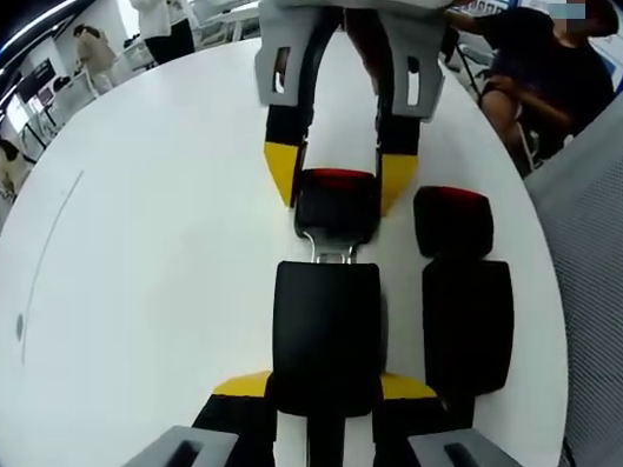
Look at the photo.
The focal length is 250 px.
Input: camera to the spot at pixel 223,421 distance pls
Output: 5.9 centimeters
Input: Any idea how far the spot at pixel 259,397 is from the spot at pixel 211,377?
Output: 6.4 centimeters
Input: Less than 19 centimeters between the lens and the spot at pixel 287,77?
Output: yes
